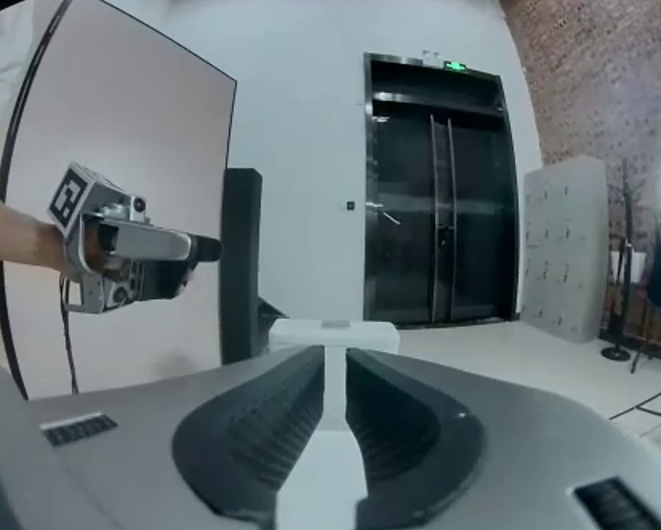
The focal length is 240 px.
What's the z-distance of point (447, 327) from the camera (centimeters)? About 268.3 cm.
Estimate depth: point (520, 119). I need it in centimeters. About 235.1 cm.
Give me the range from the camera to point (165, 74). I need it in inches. About 27.2 in.
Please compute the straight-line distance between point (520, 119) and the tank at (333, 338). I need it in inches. About 146.3 in.
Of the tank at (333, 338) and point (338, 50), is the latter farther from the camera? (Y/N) Y.
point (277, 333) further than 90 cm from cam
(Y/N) N.
